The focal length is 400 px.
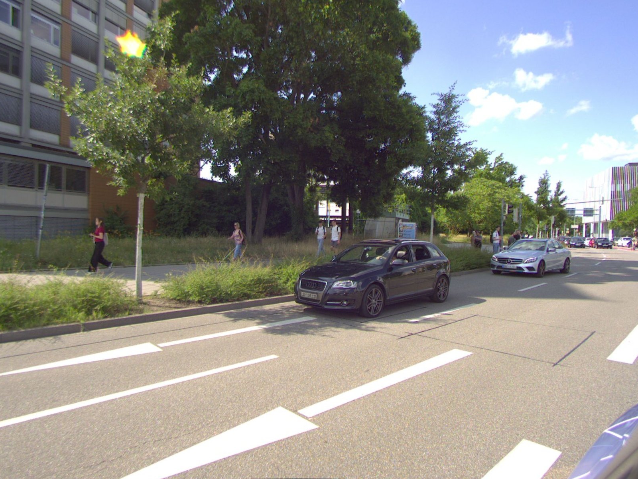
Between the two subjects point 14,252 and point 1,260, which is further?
point 14,252

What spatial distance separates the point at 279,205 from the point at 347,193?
27.8 ft

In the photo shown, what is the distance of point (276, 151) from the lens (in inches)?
646

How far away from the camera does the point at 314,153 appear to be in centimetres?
2169

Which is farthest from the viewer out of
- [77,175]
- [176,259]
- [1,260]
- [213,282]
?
[77,175]

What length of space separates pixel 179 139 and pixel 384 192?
1598cm

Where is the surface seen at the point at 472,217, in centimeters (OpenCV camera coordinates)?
(1851, -260, 4894)

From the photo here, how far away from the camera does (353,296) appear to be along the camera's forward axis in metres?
7.20

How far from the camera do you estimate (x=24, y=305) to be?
5765 mm

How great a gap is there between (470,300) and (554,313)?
5.89 feet

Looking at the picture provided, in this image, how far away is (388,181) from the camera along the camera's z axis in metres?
24.5

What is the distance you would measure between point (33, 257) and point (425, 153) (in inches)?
544

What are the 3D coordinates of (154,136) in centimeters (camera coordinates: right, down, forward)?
(-302, -181, 710)

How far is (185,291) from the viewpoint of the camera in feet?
27.0

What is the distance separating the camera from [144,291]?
354 inches

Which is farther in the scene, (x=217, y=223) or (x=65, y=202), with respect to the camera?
(x=217, y=223)

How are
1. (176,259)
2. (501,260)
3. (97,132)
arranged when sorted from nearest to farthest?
(97,132)
(176,259)
(501,260)

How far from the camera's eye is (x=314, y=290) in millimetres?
7583

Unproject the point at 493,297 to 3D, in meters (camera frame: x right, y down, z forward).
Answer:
(4.24, 1.37, 9.88)

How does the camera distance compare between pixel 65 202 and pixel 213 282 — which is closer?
pixel 213 282

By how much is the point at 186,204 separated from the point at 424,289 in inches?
819

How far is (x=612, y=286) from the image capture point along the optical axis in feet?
41.0

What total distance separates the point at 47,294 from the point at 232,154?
13.2 metres
